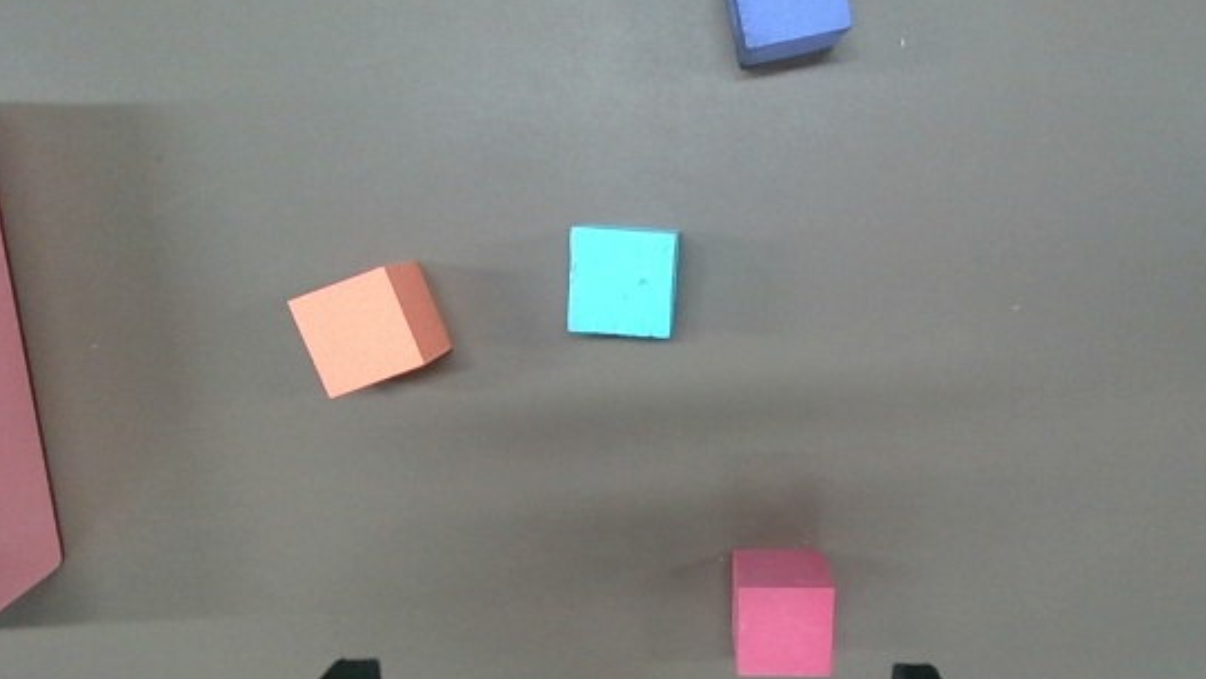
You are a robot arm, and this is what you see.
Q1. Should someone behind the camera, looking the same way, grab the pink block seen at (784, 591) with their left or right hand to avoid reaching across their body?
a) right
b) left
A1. a

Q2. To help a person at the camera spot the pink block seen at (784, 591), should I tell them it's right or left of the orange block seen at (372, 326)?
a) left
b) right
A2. b

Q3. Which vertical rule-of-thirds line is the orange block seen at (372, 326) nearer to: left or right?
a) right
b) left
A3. b

